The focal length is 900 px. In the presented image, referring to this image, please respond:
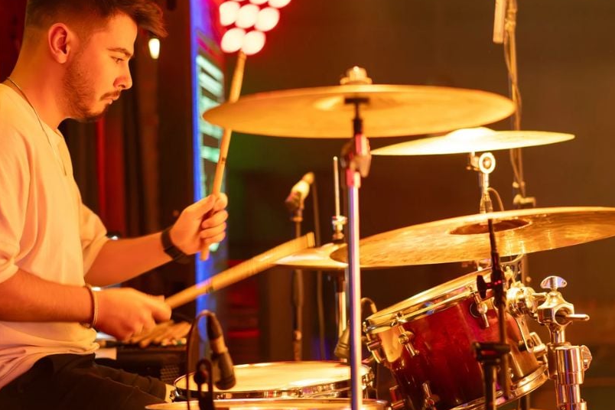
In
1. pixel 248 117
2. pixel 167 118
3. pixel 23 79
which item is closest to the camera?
pixel 248 117

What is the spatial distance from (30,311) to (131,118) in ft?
7.01

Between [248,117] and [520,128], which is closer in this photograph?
[248,117]

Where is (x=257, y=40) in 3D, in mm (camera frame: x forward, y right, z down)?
(4141, -232, -761)

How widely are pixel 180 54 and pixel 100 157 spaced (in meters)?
0.57

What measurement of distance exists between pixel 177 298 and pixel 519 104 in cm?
184

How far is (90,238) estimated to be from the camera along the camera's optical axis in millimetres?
2501

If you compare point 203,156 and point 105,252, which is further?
point 203,156

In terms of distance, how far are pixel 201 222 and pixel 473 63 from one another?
7.12 ft

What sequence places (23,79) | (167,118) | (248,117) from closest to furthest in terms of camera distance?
(248,117), (23,79), (167,118)

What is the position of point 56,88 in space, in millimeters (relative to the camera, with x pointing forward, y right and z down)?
(2178, -608, -283)

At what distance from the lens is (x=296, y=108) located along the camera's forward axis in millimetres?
1667

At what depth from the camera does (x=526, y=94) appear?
4142 mm

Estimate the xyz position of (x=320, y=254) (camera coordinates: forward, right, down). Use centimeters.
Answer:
(279, 4, 15)

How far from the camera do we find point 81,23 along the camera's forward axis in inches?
85.0

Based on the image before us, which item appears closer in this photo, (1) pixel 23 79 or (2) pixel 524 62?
(1) pixel 23 79

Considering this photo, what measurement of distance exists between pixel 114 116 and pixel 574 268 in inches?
86.3

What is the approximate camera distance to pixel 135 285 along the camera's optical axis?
388 centimetres

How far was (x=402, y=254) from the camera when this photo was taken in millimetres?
2144

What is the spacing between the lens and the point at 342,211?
4261 millimetres

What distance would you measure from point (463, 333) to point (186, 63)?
199cm

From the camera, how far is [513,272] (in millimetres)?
2755

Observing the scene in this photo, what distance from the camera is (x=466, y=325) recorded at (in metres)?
2.33
